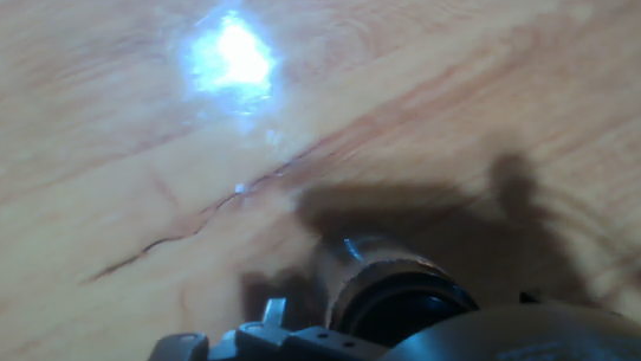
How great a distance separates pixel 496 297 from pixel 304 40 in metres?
0.197

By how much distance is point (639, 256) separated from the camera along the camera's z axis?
344mm

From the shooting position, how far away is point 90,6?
0.296 meters

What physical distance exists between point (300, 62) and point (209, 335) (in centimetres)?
17.2

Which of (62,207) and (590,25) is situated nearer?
(62,207)

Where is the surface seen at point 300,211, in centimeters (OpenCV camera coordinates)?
(-1.2, 1.8, 32.1)

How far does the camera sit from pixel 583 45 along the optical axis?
0.328 m

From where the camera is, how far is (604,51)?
0.329 m

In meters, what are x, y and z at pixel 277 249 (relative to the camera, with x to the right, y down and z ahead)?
(-0.026, 0.041, 0.322)

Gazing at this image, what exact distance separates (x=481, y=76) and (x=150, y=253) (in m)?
0.224

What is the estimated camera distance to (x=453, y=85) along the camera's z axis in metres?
0.322

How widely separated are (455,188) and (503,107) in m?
0.057

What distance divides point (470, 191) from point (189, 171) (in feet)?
0.556

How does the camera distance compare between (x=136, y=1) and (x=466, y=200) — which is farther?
(x=466, y=200)

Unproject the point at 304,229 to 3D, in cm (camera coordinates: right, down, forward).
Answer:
(-1.0, 2.9, 32.2)

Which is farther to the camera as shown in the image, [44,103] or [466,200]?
[466,200]

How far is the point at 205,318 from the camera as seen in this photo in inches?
12.68

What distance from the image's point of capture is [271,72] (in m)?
0.310

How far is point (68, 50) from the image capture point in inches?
11.72

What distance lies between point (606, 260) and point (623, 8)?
155mm

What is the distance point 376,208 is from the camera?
1.067 feet
